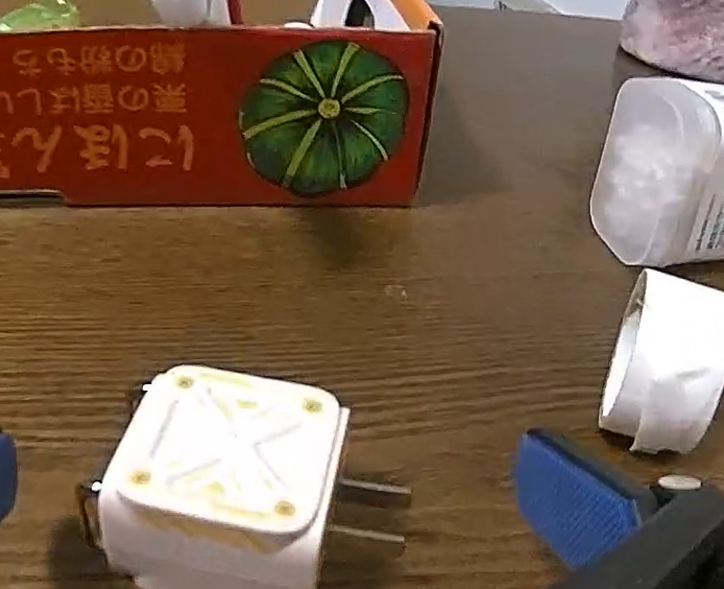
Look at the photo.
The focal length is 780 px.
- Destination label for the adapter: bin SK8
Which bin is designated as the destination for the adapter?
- Bin SK8
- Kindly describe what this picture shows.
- A white plug adapter with two metal prongs rests on a dark wooden surface near a red box with Japanese writing, a translucent container and a white roll, with gripper fingers at the edges.
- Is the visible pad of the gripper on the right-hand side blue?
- Yes, the pad is blue.
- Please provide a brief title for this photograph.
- White plug adapter on a wooden surface
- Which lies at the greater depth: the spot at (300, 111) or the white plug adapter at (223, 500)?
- The more distant is the spot at (300, 111).
